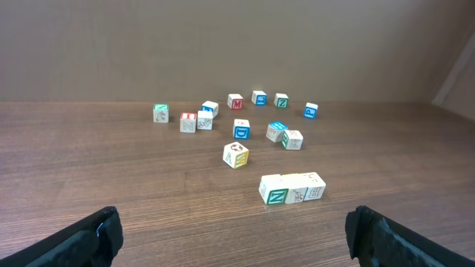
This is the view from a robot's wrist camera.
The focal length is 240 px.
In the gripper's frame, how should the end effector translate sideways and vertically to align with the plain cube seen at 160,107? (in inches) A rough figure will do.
To line the gripper up with the plain cube seen at 160,107 in its own frame, it should move 6 inches left and 4 inches down.
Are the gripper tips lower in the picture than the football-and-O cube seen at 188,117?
Yes.
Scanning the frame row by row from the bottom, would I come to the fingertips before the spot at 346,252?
No.
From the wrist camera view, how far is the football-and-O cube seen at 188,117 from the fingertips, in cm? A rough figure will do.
40 centimeters away.
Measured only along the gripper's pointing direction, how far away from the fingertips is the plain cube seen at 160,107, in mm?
399 millimeters in the pointing direction.
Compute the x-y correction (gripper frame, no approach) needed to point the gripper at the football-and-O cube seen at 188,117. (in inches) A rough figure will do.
The gripper should go 4 inches left and 4 inches down.
